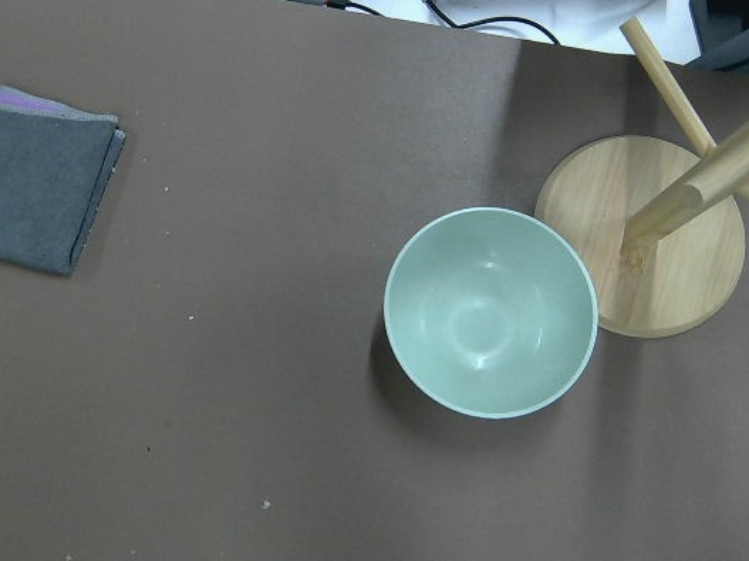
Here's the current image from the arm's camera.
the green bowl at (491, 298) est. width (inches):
5.3
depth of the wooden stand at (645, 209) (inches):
17.2
